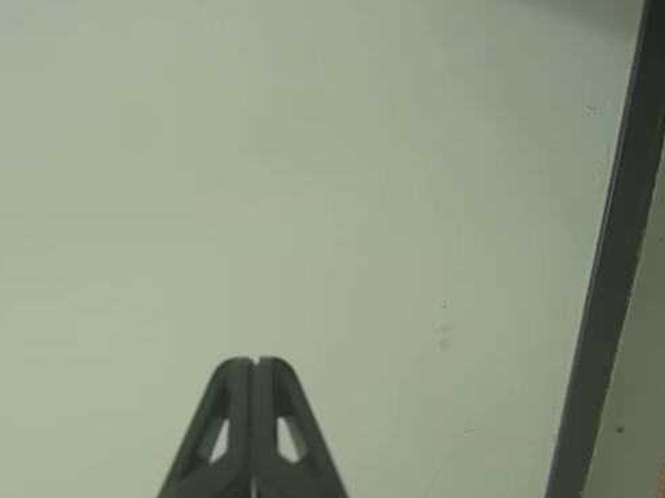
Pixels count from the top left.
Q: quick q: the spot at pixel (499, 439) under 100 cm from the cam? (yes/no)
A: Yes
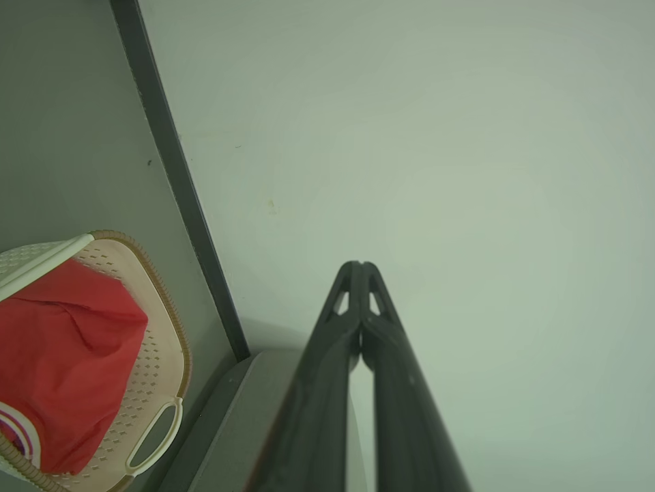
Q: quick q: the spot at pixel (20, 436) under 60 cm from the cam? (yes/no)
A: Yes
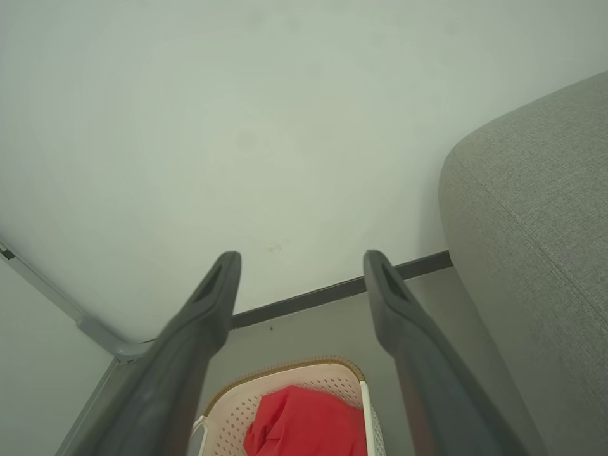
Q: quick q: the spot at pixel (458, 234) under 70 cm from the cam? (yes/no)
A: Yes
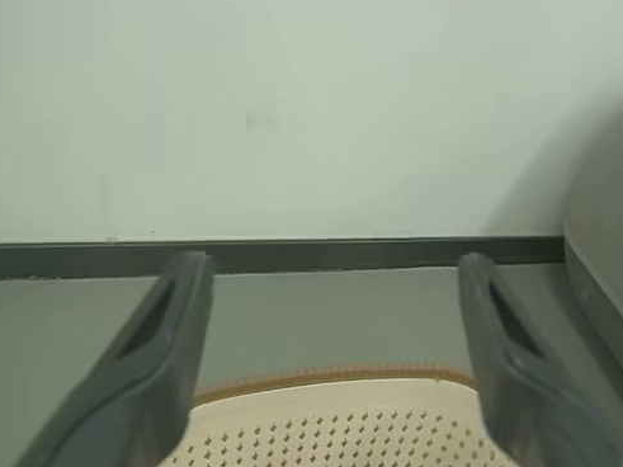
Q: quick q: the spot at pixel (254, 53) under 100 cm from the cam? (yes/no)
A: Yes
